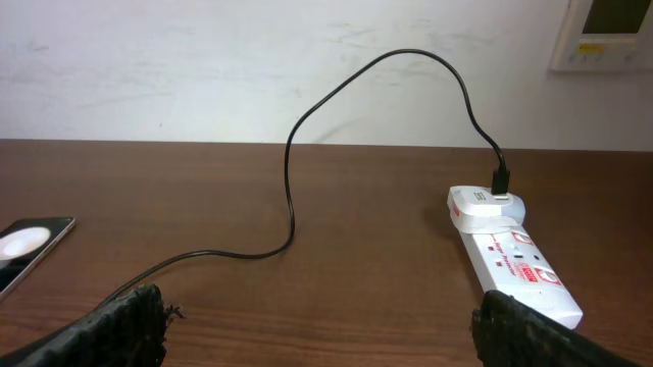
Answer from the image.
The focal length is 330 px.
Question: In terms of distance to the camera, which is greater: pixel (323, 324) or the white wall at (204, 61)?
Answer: The white wall at (204, 61)

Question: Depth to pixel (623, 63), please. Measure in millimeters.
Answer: ~516 millimeters

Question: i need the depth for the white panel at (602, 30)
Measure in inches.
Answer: ~19.5 inches

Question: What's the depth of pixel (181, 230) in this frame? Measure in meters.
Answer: ~0.400 meters

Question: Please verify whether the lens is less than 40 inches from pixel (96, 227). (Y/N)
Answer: Y

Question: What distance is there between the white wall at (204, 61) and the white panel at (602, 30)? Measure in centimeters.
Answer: ~62.9 centimeters

